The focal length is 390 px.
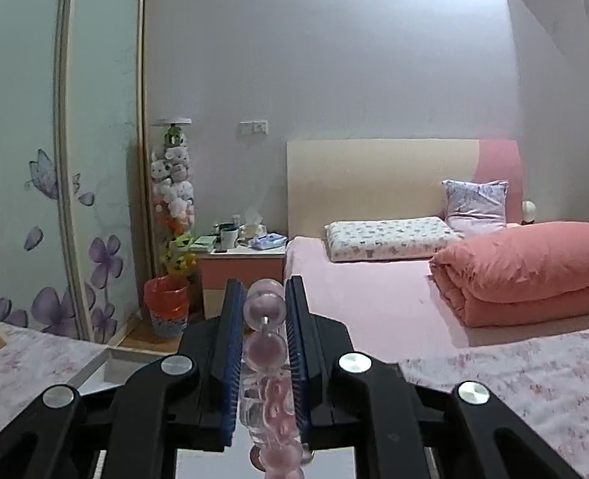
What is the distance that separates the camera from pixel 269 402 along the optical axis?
0.383ft

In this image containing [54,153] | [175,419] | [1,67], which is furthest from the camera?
[54,153]

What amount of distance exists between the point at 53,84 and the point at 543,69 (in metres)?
2.89

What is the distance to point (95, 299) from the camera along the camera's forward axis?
1688mm

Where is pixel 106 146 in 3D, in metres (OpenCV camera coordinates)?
(-0.961, -0.458, 1.787)

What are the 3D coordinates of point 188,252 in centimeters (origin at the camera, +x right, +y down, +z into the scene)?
(-59.5, 7.7, 214.4)

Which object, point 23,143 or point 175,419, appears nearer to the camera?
point 175,419

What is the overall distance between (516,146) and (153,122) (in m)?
2.30

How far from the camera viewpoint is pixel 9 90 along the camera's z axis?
3.394ft

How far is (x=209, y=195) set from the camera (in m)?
2.31

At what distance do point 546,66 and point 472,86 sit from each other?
2.185 ft

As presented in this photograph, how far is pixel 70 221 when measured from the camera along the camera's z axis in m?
1.47

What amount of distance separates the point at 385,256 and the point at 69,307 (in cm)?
147.1

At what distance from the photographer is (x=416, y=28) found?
2065 mm

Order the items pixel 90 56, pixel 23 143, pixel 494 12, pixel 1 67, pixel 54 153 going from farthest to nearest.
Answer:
pixel 494 12
pixel 90 56
pixel 54 153
pixel 23 143
pixel 1 67

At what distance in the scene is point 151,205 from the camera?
2.34 m

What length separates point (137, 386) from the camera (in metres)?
0.07

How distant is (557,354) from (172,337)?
1914 mm

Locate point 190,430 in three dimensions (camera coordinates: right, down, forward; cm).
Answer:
(-1.8, 3.6, 6.5)

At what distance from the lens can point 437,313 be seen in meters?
1.27

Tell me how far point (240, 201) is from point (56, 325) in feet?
4.24

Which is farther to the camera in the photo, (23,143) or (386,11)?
(386,11)
